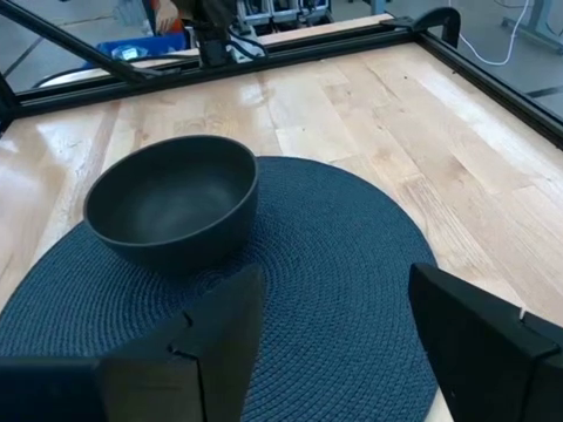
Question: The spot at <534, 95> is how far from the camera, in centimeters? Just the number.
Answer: 212.8

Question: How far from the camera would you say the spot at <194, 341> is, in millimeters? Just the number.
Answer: 62

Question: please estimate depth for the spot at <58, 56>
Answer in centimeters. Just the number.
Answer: 309.2

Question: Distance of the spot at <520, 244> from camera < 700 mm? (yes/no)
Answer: yes

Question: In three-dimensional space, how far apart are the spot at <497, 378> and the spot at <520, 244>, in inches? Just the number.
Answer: 12.2

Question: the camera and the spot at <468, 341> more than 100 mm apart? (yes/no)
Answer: no

